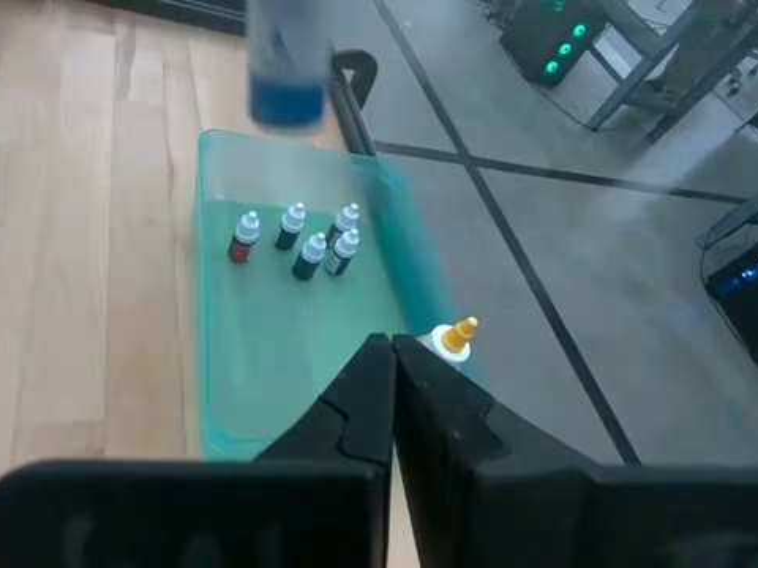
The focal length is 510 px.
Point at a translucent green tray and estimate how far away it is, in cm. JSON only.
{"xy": [283, 325], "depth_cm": 39.8}
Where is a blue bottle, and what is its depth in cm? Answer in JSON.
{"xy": [294, 22], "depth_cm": 20.7}
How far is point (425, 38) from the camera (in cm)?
318.2
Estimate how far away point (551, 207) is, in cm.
245.9
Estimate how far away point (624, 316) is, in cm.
211.2
